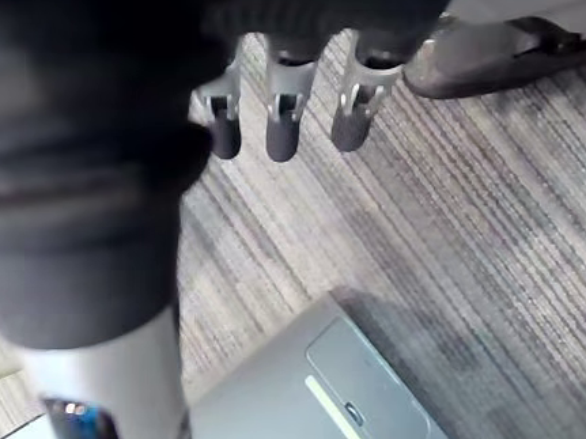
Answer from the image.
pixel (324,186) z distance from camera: 47.0 cm
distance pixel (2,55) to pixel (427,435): 48.4 cm
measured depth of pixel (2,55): 3.8 cm
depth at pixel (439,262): 42.4 cm
